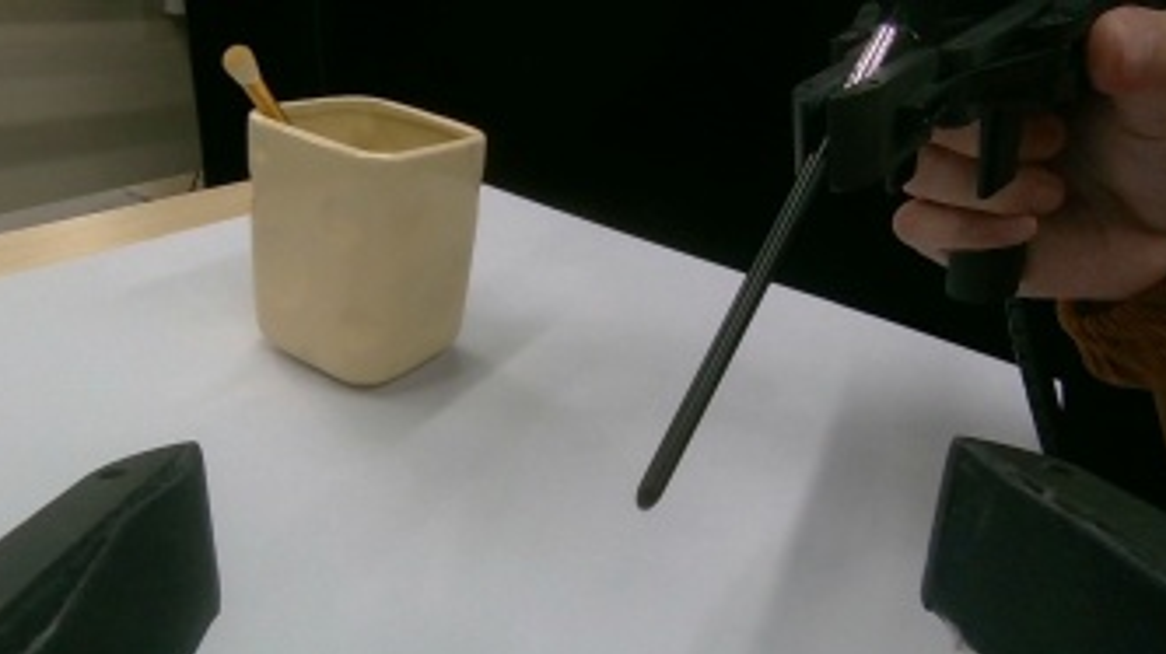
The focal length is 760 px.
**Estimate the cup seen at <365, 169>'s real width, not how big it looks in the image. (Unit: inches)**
3.9 inches

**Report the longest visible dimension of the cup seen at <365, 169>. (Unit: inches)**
5.5 inches

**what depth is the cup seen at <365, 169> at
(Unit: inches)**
11.5 inches

